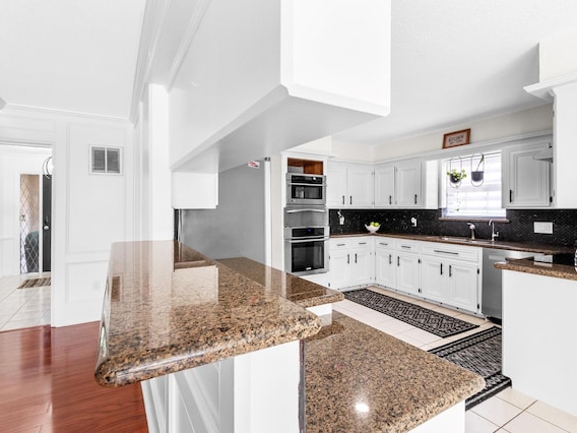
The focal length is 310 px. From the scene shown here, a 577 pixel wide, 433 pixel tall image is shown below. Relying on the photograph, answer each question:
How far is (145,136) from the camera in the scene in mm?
2348

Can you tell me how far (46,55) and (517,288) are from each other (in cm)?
380

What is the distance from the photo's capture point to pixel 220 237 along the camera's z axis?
2.26 meters

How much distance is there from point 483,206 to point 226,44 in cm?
449

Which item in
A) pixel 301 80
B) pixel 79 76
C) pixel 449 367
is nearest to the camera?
pixel 301 80

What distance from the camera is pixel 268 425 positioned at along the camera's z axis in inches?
18.6

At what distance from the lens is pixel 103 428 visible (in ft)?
6.22

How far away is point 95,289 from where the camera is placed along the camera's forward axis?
3.70m

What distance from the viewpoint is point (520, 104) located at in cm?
350

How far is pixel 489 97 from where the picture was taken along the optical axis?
3.30m

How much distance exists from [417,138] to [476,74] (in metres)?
2.13

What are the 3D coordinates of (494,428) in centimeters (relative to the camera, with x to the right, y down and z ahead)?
(127, 130, 189)

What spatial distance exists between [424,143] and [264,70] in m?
4.71

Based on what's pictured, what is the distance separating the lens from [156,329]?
1.35 ft

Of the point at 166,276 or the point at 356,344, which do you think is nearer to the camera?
the point at 166,276

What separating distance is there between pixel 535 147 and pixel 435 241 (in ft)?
5.10

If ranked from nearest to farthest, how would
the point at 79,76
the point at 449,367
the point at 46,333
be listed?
the point at 449,367, the point at 79,76, the point at 46,333

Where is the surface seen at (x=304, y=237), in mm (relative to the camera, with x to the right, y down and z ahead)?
(200, 265, 3892)

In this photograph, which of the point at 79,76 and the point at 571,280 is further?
the point at 79,76

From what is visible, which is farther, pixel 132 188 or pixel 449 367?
pixel 132 188

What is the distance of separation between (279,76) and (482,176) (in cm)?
442

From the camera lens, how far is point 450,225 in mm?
4650

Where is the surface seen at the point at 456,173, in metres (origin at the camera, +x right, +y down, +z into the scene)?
(2.40, -0.62, 4.38)
